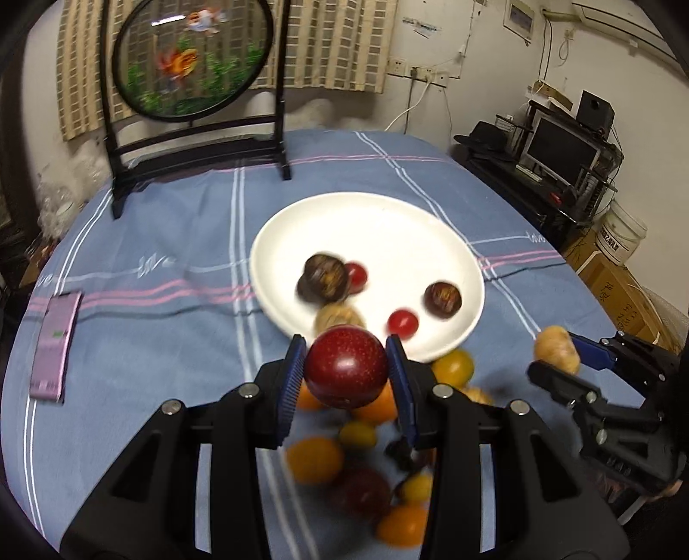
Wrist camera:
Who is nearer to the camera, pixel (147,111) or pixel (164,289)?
Pixel (164,289)

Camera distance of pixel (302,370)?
~4.2 inches

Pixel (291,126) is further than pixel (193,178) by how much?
~23.4 inches

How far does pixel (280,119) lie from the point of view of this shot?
~16.8 inches

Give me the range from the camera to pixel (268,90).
~33.8 inches

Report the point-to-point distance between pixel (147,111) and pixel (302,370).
~19.8 inches

